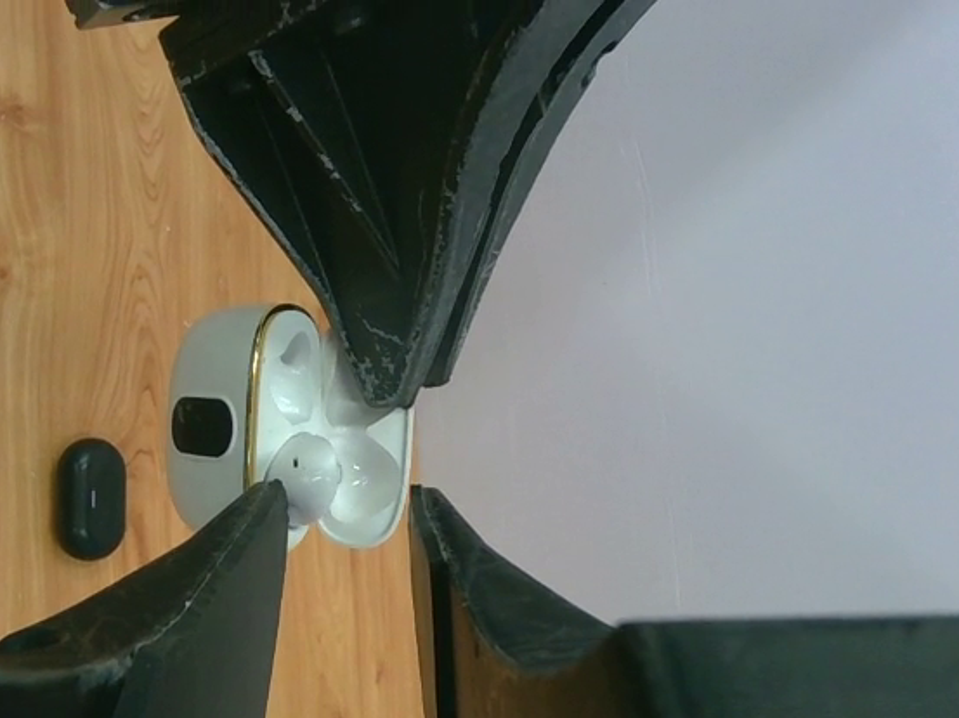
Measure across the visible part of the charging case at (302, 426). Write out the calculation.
Real span ≈ 5.3 cm
Opposite edges: (170, 422), (411, 430)
Span in pixels = √((411 − 170)² + (430 − 422)²) = 241 px
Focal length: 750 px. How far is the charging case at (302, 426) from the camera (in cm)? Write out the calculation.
Distance from the camera = focal length × real span ÷ span in pixels = 750 × 5.3 ÷ 241 = 16.5 cm
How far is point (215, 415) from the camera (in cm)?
15.2
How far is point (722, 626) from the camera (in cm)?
3.3
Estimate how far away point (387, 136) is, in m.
0.13
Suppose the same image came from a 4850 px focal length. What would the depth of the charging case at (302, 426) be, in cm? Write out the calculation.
Distance from the camera = focal length × real span ÷ span in pixels = 4850 × 5.3 ÷ 241 = 106.7 cm
